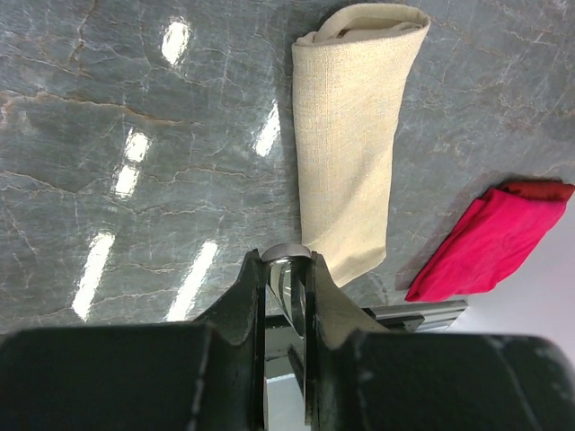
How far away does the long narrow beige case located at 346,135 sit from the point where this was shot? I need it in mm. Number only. 243
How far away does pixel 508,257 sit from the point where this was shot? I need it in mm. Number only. 628
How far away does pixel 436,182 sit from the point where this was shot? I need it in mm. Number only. 400
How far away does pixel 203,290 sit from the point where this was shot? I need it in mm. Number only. 316
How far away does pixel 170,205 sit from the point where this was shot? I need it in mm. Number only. 242
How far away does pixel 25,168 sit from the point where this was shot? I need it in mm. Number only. 183
